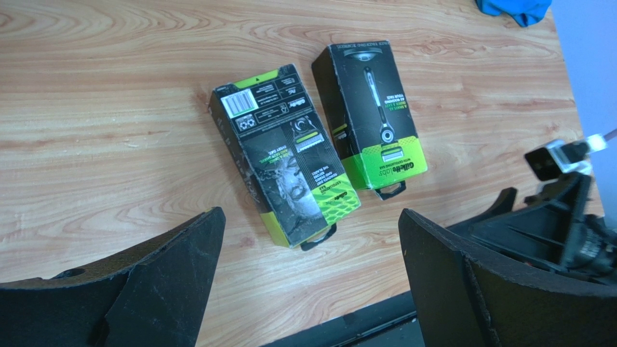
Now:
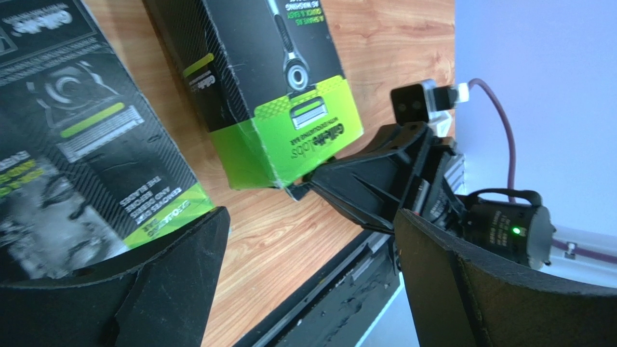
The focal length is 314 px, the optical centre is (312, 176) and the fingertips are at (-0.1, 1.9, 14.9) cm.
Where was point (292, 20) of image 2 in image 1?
[387, 108]
